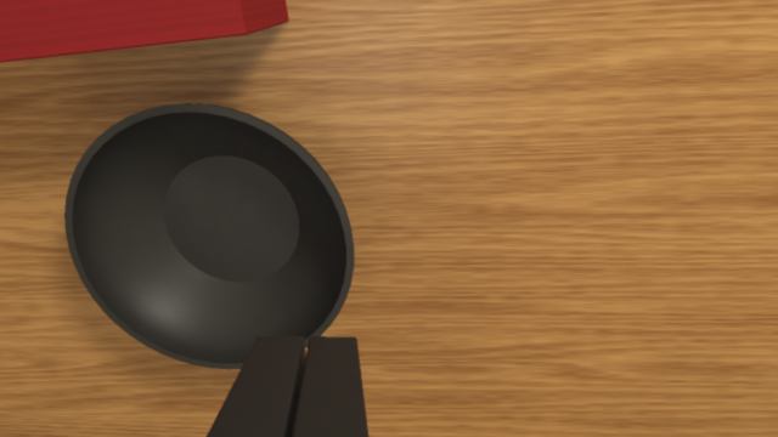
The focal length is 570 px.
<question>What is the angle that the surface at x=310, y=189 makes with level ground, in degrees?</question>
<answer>42</answer>
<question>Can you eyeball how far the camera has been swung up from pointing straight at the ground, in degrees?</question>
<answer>23</answer>
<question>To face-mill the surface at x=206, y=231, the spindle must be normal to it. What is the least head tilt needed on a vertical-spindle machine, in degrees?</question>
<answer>0</answer>
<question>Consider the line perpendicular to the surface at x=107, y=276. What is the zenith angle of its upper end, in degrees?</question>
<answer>61</answer>
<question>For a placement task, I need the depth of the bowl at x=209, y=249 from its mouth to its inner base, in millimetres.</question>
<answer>24</answer>
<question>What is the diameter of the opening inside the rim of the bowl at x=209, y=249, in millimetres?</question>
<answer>95</answer>
